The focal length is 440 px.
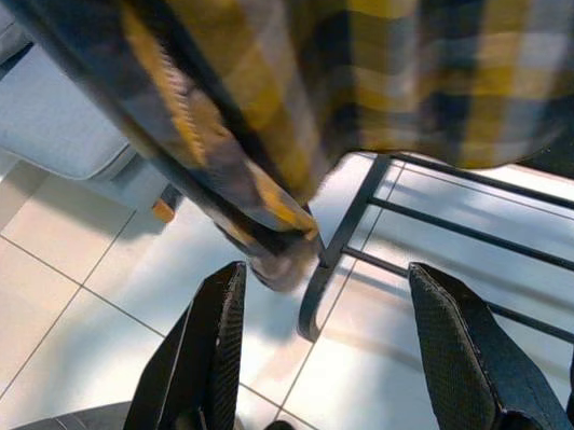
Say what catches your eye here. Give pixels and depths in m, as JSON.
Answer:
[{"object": "grey cushion", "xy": [33, 105], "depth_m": 0.798}, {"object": "black rack base bars", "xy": [464, 234], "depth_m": 0.792}]

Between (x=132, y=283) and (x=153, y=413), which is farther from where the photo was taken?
(x=132, y=283)

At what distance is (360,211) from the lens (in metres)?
0.700

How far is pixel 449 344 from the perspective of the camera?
84 mm

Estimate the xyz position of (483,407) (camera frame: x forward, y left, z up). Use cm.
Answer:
(6.9, -3.1, -3.0)

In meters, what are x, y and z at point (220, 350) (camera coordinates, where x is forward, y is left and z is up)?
(0.081, 0.012, -0.025)

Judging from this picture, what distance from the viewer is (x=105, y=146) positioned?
738 millimetres

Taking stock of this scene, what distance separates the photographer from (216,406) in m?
0.075

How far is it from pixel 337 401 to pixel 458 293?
2.343ft

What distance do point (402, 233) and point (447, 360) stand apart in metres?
0.773

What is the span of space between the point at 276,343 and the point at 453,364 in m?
0.765

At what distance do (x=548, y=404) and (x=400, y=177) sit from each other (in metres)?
0.849

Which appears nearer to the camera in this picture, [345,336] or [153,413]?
[153,413]

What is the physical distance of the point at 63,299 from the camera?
99.9cm

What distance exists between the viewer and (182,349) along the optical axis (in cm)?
7.7

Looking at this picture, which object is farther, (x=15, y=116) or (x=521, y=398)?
(x=15, y=116)

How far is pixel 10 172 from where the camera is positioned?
115.2 centimetres

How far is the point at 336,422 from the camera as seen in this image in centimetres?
72.0
